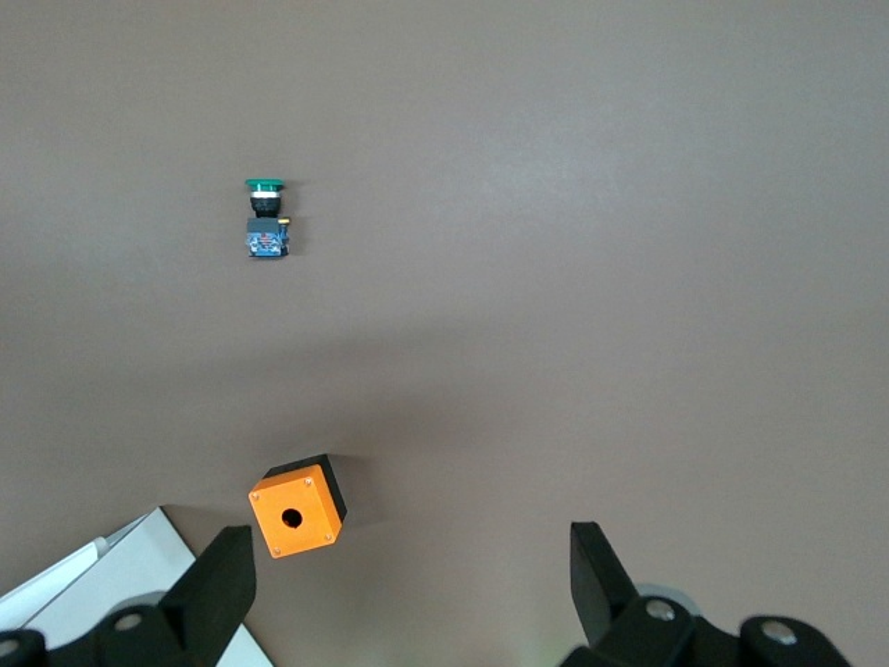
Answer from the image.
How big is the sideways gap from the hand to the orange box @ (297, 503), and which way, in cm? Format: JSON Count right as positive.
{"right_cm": -14.1}
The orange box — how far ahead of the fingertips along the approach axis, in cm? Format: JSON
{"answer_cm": 37.9}
